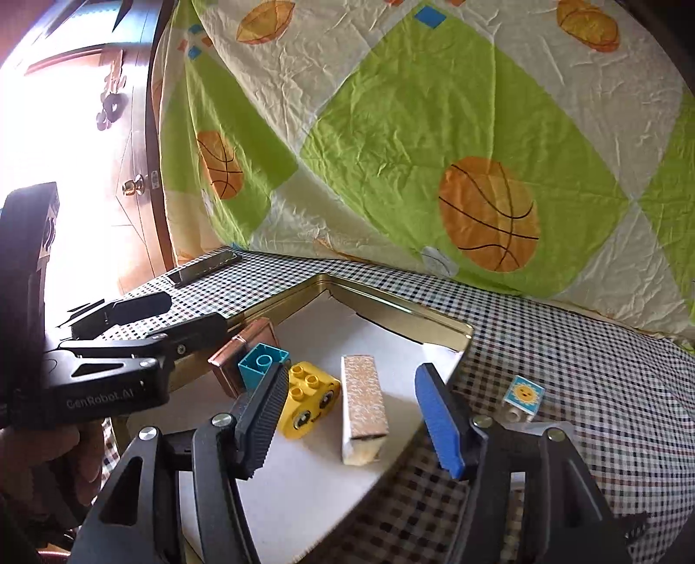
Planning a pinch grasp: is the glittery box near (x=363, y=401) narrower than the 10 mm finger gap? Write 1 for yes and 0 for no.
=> 0
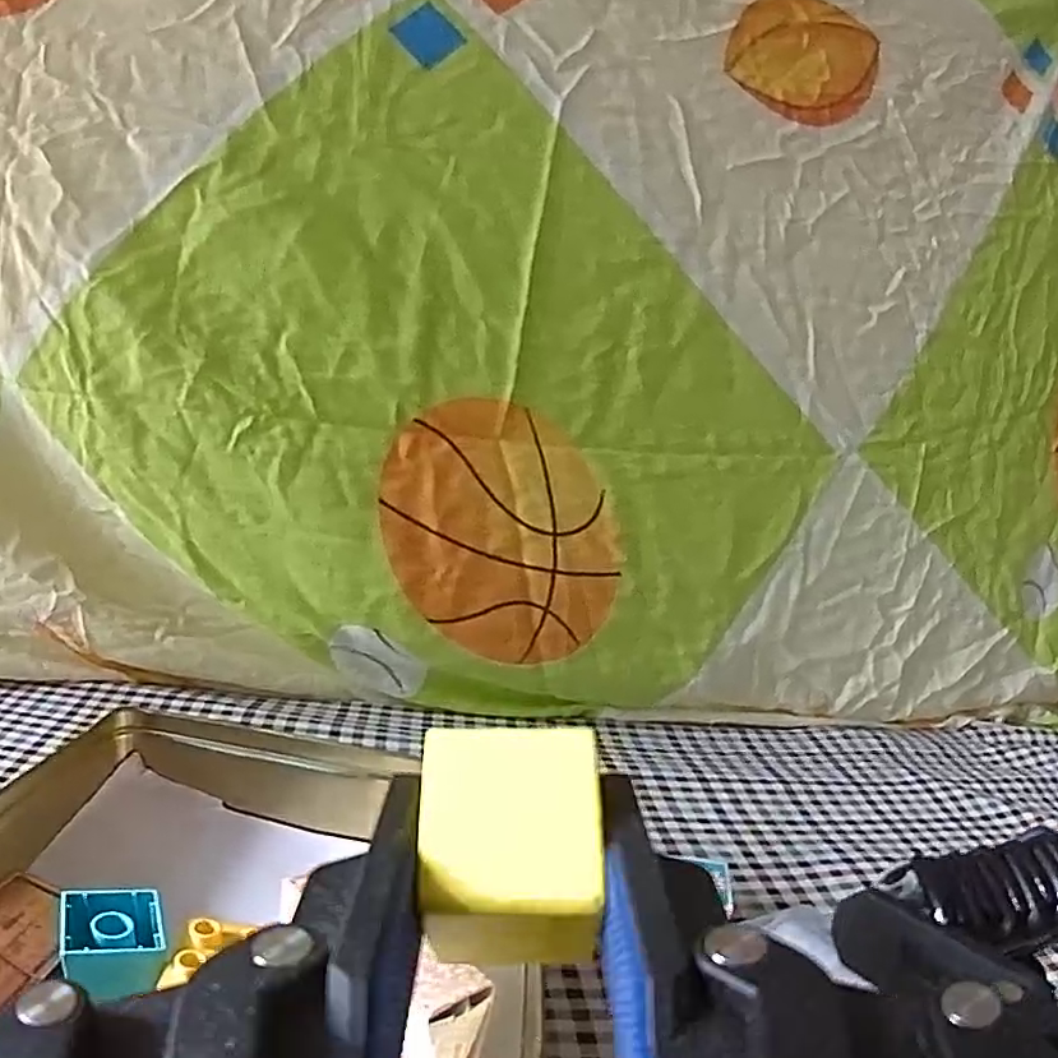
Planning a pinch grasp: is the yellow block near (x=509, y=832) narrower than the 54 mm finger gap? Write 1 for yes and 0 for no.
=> 1
